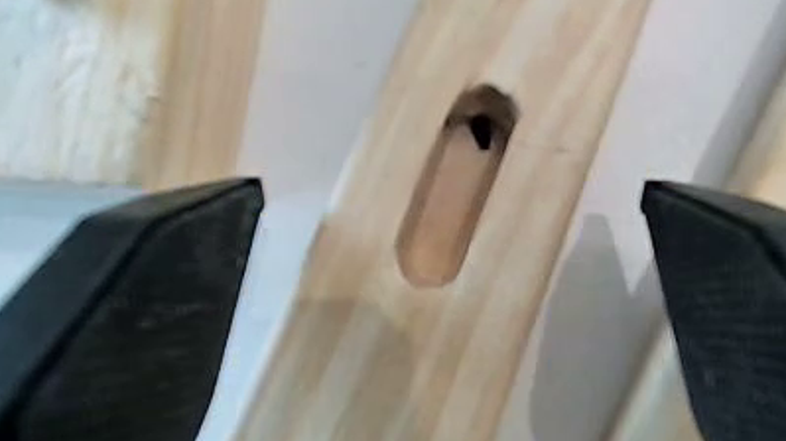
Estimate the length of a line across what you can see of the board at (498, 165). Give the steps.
Real span ≈ 3.7 cm
Opposite edges: (374, 113), (575, 197)
Span in the image = √((575 − 374)² + (197 − 113)²) = 218 px
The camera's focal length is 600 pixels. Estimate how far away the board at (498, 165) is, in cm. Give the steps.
Distance = focal length × real span ÷ span in the image = 600 × 3.7 ÷ 218 = 10.2 cm
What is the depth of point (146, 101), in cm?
9.5
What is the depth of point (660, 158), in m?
0.117
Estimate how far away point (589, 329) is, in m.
0.113
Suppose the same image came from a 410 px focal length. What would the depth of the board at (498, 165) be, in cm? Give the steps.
Distance = focal length × real span ÷ span in the image = 410 × 3.7 ÷ 218 = 7.0 cm
